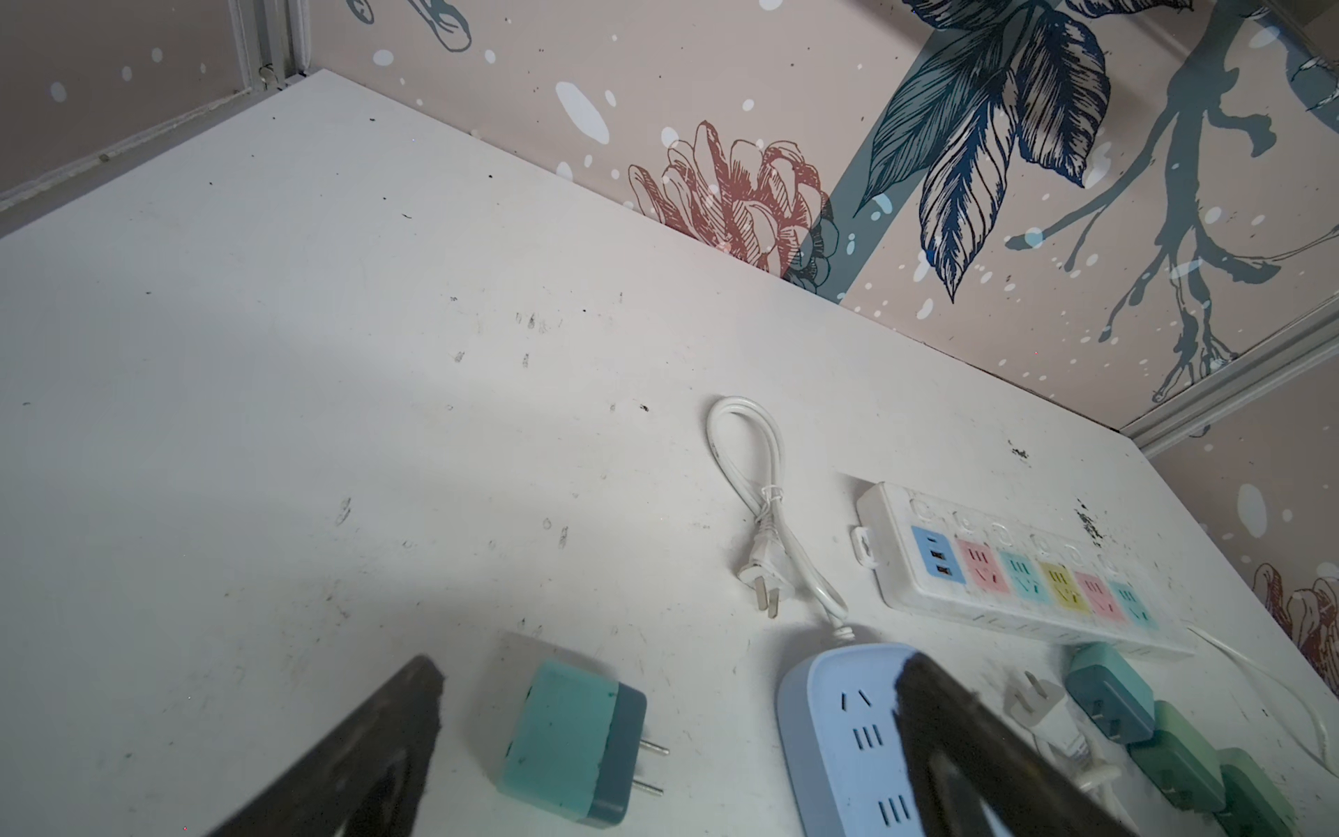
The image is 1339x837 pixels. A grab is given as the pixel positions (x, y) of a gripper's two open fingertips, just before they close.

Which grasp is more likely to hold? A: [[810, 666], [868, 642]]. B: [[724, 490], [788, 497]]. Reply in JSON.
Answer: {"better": "B", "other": "slips"}

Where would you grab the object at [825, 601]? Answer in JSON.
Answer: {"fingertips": [[734, 499], [787, 506]]}

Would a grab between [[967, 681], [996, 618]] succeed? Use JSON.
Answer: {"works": false, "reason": "misses"}

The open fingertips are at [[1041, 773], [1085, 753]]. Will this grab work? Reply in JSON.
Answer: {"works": true}

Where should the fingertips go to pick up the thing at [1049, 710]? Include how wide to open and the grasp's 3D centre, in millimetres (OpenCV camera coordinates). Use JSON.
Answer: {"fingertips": [[999, 651], [1087, 830]], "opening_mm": 87, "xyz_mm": [228, 185, 287]}

